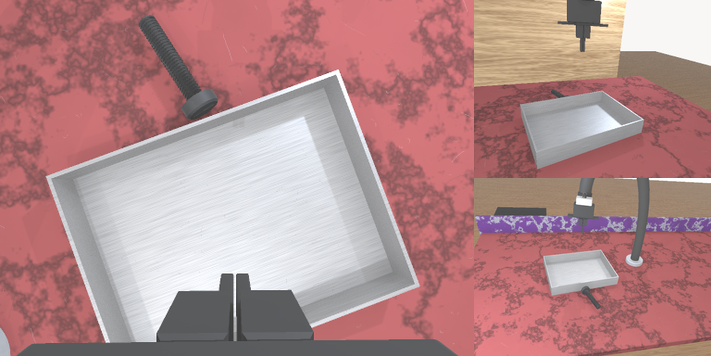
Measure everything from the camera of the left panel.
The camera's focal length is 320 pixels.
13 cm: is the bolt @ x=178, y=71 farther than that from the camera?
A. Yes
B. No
A
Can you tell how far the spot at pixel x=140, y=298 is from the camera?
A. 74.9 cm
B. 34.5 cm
B
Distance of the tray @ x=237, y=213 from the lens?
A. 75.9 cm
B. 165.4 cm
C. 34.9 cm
C
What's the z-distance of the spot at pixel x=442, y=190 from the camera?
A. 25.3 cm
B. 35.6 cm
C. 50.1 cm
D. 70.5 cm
B
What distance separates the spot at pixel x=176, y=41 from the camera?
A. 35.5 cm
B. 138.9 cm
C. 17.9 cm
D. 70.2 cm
A
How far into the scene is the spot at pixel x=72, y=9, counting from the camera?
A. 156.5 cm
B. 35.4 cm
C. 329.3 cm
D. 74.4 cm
B
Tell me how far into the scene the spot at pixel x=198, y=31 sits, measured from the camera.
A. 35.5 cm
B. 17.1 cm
A
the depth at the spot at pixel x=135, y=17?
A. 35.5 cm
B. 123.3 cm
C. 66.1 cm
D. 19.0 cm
A
